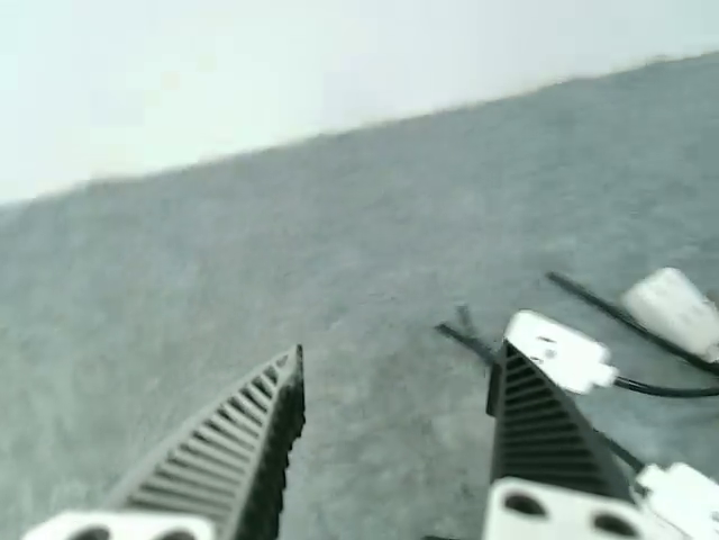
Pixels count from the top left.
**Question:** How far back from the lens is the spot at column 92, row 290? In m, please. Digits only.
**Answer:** 0.344

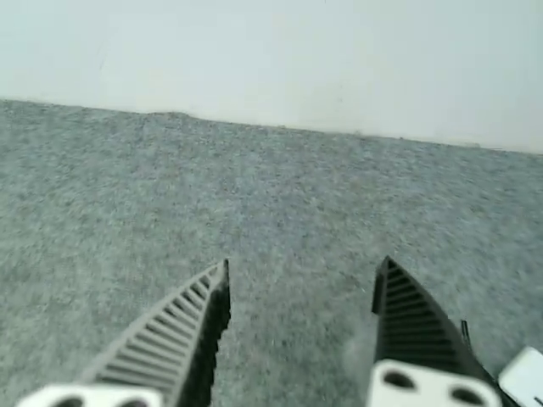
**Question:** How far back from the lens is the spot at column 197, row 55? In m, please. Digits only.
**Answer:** 0.345

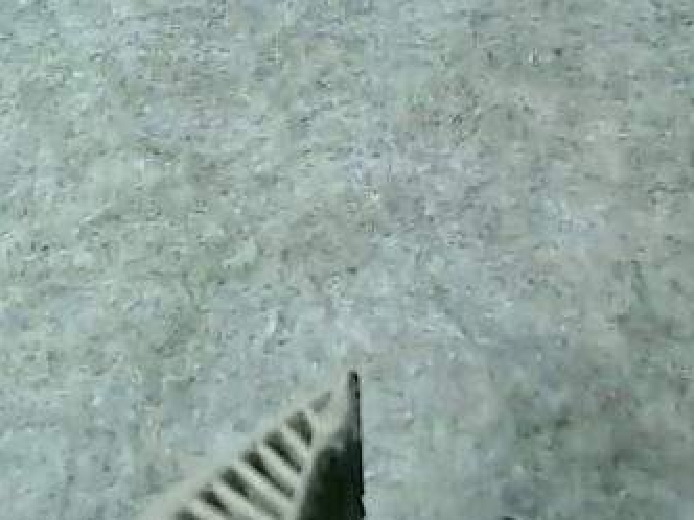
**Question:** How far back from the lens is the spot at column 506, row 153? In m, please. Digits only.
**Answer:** 0.226

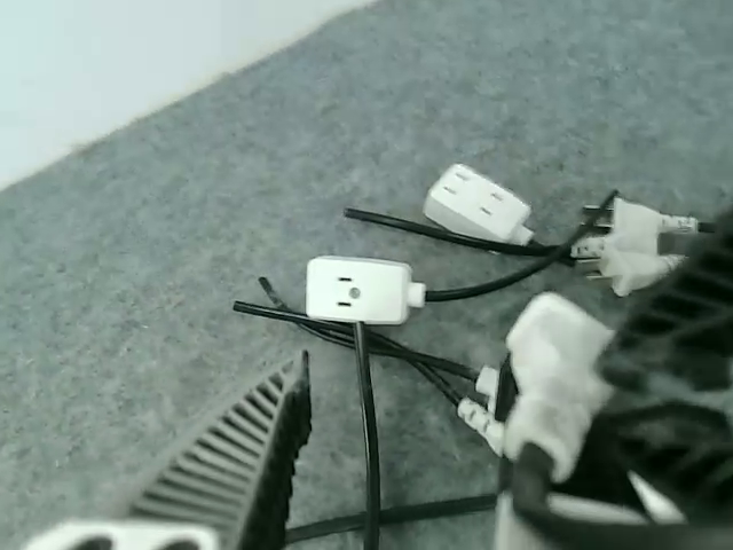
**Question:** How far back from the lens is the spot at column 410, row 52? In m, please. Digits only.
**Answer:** 0.397

